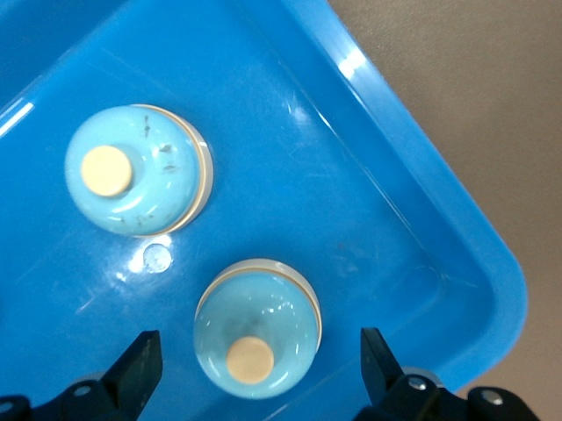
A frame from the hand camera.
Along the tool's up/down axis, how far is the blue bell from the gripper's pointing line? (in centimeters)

1.2 cm up.

